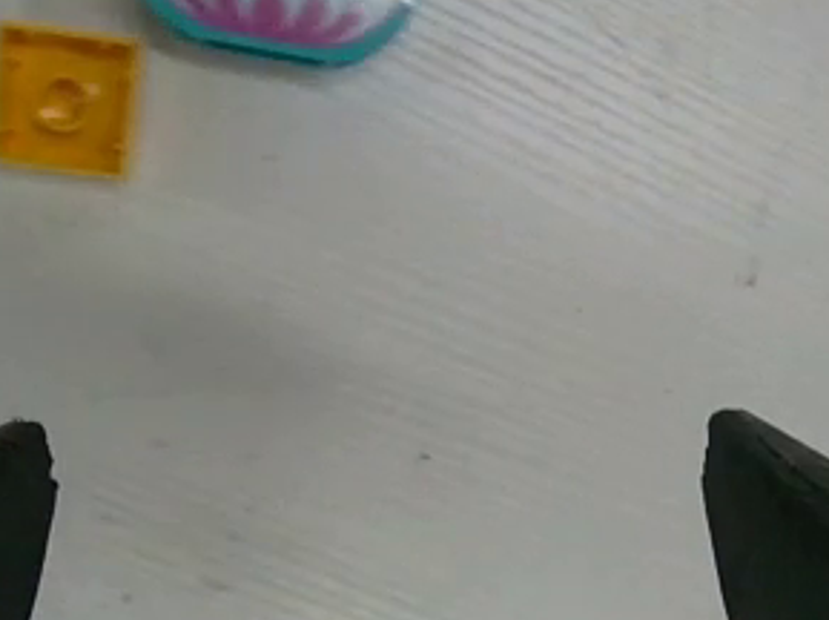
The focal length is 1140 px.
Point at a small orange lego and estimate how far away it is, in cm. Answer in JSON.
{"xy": [61, 101], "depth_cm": 25.6}
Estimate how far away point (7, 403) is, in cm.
28.3
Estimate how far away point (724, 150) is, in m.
0.298
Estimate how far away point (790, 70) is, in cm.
29.8
